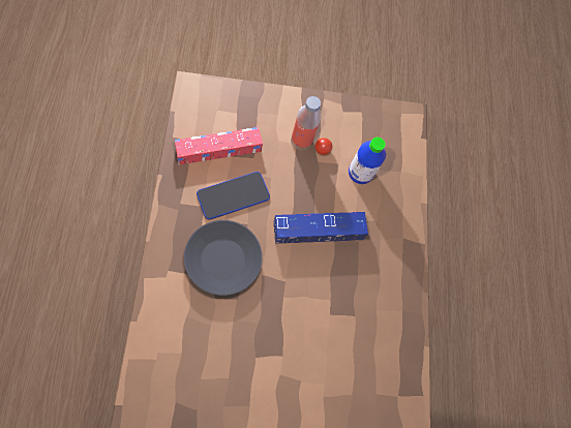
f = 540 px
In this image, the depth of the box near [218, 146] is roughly 119.6 centimetres.
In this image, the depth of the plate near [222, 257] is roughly 114.3 centimetres.
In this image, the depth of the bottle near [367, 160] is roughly 115.5 centimetres.
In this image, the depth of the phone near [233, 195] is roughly 119.2 centimetres.
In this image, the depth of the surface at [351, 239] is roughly 118.9 centimetres.
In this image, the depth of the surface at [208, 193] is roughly 118.6 centimetres.
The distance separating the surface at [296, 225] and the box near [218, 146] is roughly 24.9 centimetres.
